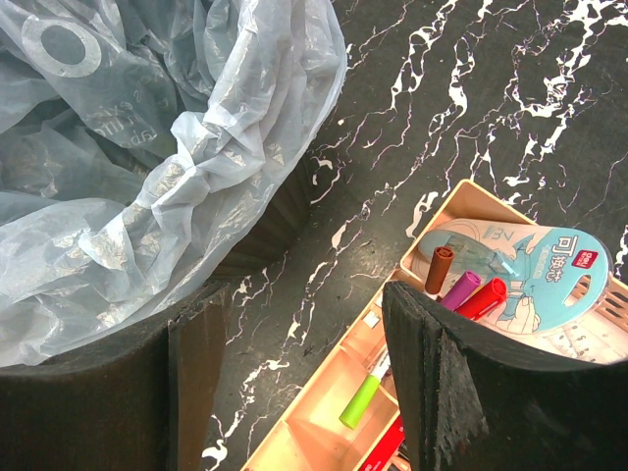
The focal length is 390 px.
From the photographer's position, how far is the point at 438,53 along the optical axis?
403 millimetres

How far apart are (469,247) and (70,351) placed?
27.1 centimetres

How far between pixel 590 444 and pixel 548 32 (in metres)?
0.46

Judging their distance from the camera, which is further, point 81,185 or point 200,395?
point 81,185

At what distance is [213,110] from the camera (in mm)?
118

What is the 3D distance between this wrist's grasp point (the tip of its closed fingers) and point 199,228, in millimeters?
42

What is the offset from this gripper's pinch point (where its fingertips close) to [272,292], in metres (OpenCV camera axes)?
(-0.035, 0.037, 0.237)

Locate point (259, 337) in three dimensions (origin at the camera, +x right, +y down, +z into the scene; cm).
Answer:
(-5.5, 9.7, 38.1)

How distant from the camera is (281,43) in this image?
0.13 meters

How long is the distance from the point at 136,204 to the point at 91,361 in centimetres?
6.1

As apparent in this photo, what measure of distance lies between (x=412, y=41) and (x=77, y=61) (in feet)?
1.05

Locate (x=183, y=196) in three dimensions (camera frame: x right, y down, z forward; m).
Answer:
(-0.041, -0.013, 0.119)

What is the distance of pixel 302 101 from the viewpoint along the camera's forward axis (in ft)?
0.53

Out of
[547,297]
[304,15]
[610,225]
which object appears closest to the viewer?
[304,15]

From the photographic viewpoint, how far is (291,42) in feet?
0.45

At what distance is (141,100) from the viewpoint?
28.5 cm

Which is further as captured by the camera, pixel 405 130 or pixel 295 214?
pixel 405 130

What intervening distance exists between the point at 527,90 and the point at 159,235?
40.0cm

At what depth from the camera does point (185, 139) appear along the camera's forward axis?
0.12m

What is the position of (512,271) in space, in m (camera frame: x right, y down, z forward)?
(0.135, 0.022, 0.262)

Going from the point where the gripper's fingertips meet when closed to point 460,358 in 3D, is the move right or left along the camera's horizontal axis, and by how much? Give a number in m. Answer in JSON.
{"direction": "right", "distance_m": 0.038}

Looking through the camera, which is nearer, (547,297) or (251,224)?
(251,224)

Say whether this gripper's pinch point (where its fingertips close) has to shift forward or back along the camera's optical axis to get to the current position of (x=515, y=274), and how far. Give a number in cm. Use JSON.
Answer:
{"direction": "forward", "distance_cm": 11.1}

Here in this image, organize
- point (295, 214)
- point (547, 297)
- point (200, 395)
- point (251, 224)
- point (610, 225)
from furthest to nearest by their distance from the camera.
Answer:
point (610, 225)
point (295, 214)
point (547, 297)
point (251, 224)
point (200, 395)

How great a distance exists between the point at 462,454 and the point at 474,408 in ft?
0.04

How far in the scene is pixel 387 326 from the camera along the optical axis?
14.4 centimetres

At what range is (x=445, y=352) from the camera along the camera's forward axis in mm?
88
